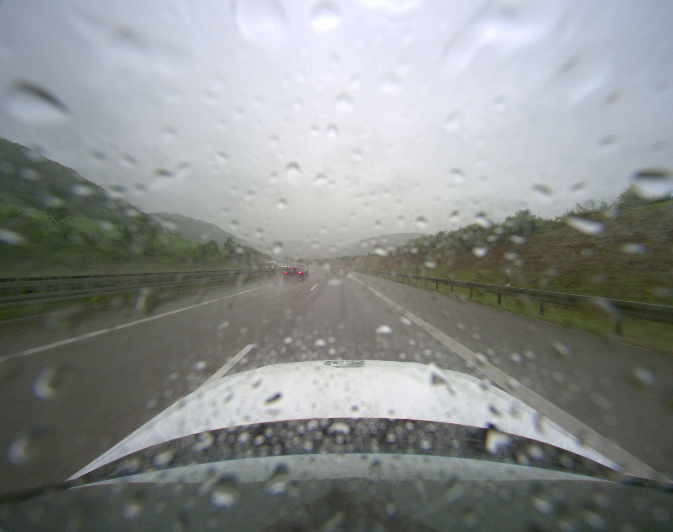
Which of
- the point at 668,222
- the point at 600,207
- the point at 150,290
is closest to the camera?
the point at 668,222

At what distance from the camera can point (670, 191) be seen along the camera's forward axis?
16.9 m

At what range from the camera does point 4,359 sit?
433cm

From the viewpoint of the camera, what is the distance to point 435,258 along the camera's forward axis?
3291 centimetres

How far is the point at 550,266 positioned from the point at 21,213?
169 ft

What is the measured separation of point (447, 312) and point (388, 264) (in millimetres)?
47319

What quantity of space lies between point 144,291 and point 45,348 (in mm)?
9591

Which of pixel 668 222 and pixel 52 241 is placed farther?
pixel 52 241

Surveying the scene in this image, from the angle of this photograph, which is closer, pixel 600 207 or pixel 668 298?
pixel 668 298

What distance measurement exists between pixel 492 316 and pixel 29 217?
48.1 meters

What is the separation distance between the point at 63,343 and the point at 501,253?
2369cm

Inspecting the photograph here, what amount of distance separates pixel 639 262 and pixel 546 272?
3396mm

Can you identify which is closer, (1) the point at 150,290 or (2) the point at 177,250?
(1) the point at 150,290

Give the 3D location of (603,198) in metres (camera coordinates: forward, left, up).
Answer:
(18.90, -19.65, 4.89)

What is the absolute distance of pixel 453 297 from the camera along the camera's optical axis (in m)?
11.3

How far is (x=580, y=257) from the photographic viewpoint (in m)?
12.5

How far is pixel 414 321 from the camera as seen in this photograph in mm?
6618

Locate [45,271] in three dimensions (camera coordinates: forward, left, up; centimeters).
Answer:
(2799, 3286, -77)

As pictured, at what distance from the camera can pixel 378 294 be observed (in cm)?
1335

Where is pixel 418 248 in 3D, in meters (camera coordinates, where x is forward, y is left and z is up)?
(42.88, -13.25, 2.76)

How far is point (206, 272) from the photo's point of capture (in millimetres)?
22142

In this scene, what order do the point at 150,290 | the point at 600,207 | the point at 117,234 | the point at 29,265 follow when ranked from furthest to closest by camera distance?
the point at 117,234 > the point at 29,265 > the point at 600,207 > the point at 150,290

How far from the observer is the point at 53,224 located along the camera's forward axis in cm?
3677
